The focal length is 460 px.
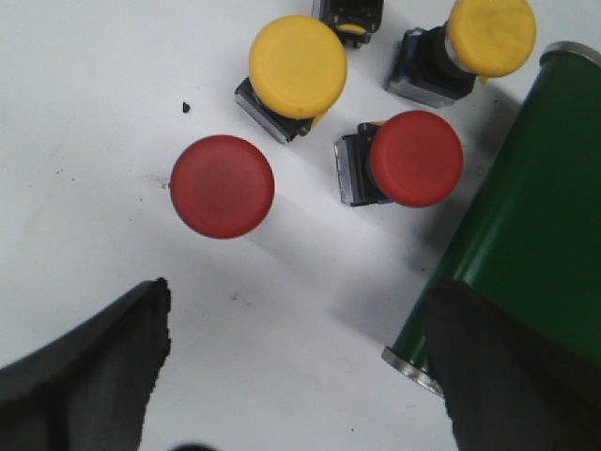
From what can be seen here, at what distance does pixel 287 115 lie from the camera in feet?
0.580

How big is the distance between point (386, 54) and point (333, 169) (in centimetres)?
7.1

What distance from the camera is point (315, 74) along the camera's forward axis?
0.175 metres

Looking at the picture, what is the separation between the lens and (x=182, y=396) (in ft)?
0.789

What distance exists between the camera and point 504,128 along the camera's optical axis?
270mm

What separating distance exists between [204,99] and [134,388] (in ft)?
0.567

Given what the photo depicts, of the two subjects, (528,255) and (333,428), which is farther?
(333,428)

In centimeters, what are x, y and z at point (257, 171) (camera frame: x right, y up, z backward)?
(-1.6, 1.2, -17.2)

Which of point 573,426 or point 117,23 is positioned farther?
point 117,23

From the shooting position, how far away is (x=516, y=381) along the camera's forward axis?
8.0 cm

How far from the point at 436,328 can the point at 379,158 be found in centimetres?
8.0

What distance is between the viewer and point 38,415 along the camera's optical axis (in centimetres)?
6.3

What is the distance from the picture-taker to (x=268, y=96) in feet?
0.570

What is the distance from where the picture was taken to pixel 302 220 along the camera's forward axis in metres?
0.251

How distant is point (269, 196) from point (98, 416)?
103 millimetres

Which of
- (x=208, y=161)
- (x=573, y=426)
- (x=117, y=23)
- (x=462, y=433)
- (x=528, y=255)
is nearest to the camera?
(x=573, y=426)

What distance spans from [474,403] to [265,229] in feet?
0.541

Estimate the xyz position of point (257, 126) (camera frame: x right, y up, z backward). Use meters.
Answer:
(-0.023, 0.042, -0.248)

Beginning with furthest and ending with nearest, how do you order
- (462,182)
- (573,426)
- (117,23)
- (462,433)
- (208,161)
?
(462,182) > (117,23) > (208,161) > (462,433) > (573,426)

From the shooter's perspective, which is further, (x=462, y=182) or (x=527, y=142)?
(x=462, y=182)

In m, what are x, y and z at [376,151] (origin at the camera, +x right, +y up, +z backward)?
(0.030, 0.021, -0.182)

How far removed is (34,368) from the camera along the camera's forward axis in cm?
7.3

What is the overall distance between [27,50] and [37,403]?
218mm
